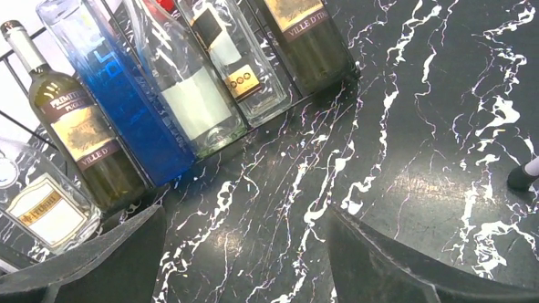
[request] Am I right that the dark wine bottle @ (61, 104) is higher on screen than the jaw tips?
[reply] Yes.
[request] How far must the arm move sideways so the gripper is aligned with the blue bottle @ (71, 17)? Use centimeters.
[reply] Roughly 21.9 cm to the left.
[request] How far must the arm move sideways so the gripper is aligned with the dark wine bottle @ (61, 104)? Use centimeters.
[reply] Roughly 24.6 cm to the left.
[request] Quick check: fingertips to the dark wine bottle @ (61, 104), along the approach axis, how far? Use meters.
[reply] I'd say 0.288 m.
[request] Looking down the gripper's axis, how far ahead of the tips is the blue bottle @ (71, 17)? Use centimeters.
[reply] Approx. 34.7 cm.
